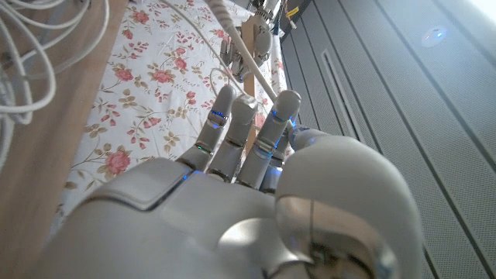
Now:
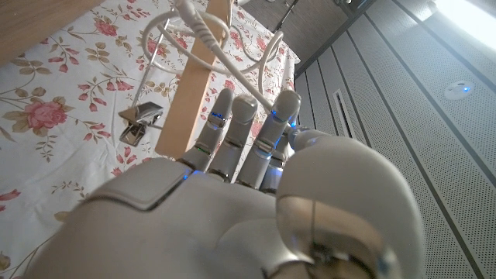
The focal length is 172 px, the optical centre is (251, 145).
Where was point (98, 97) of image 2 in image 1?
[142, 136]
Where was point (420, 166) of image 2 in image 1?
[401, 113]
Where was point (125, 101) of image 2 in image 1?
[160, 133]
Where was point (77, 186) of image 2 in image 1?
hidden
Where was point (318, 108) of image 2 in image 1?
[308, 71]
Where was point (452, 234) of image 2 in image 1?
[426, 165]
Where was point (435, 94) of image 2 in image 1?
[413, 43]
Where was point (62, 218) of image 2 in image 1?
hidden
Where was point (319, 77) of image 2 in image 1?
[305, 38]
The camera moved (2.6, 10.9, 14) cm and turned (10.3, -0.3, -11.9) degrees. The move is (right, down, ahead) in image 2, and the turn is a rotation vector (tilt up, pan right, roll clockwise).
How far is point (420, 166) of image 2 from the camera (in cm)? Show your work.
In image 1: (401, 113)
Lens distortion: small
Without the rotation = (401, 113) rotated by (-10.3, 0.3, 11.9) degrees = (403, 176)
Shift in x = 403 − 420 = -17 px
Pixels from centre = 403 − 251 = 152 px
Depth = (focal length × move right − pixels from centre × move ahead) ÷ shift = (172 × 2.6 − 152 × 14) ÷ (-17) = (447.2 − 2128) ÷ (-17) = -1680.8 ÷ (-17) = 98.9 cm
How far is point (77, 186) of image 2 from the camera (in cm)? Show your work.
In image 1: hidden, so can't triangulate
Depth ≈ 33.4 cm
